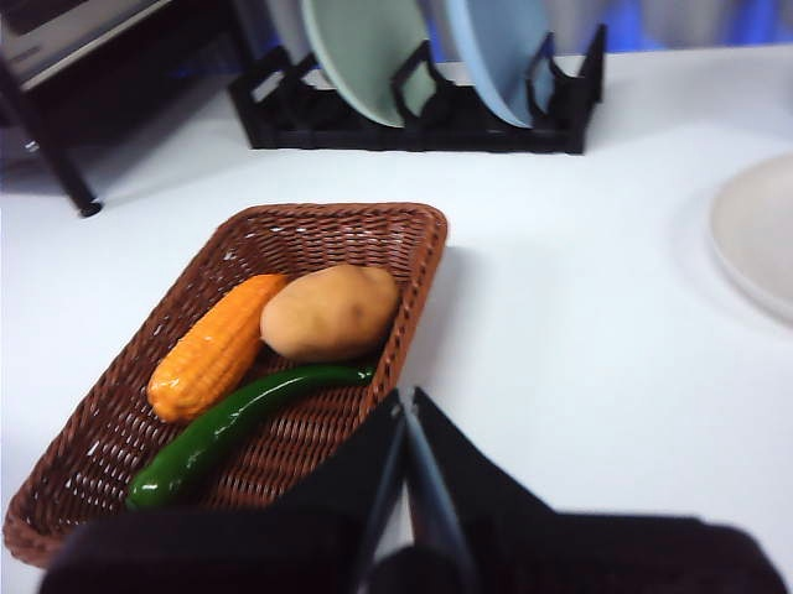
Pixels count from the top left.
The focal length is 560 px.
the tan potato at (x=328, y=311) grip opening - 6.0 cm
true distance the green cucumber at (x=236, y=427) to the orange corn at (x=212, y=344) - 5.9 cm
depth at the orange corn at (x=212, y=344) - 36.7 cm
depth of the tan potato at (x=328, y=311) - 34.9 cm
